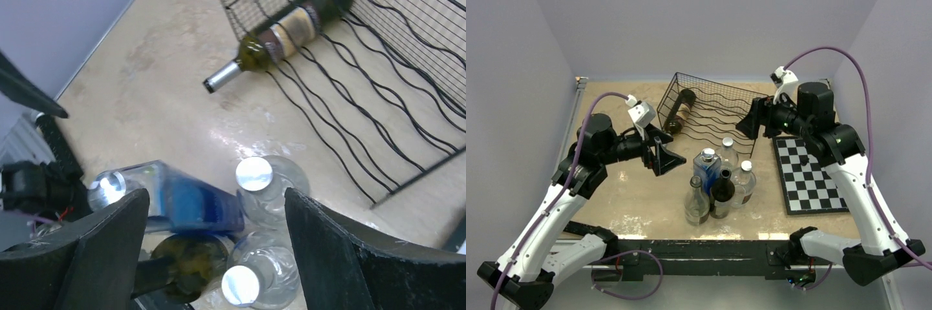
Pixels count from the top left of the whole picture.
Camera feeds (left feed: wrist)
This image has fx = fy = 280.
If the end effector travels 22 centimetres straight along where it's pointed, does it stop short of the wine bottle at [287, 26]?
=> Yes.
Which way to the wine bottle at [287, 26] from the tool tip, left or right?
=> Right.
